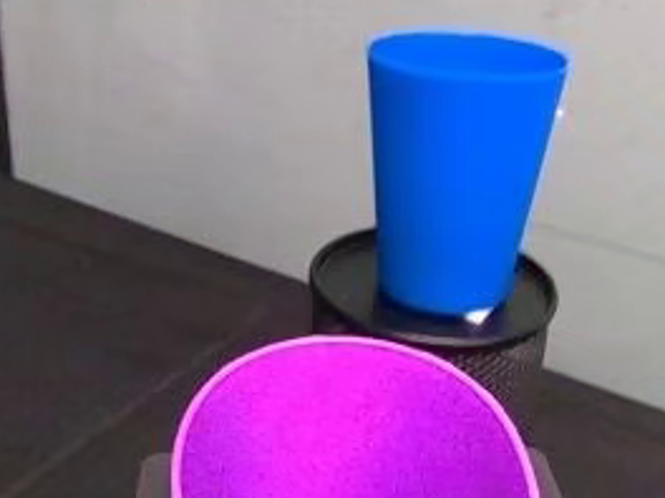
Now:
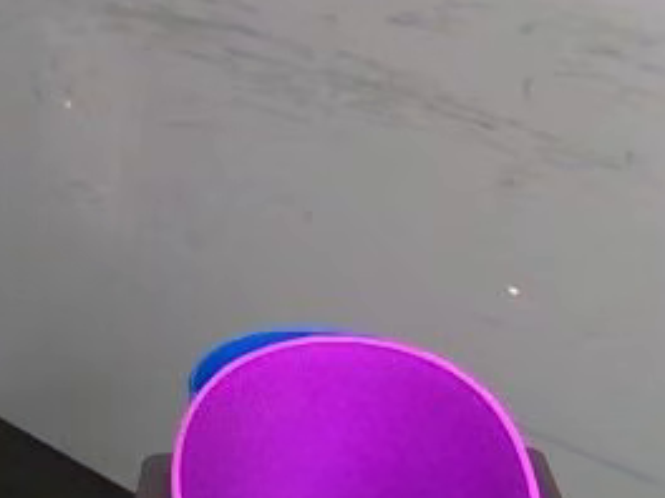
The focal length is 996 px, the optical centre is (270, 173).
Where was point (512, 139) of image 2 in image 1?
out of view
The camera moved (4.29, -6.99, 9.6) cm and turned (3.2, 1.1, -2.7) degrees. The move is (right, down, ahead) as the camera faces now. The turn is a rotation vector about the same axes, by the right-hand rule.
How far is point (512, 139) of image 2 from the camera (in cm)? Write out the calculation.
In image 1: out of view, so can't triangulate
Depth by eye ≈ 60.8 cm
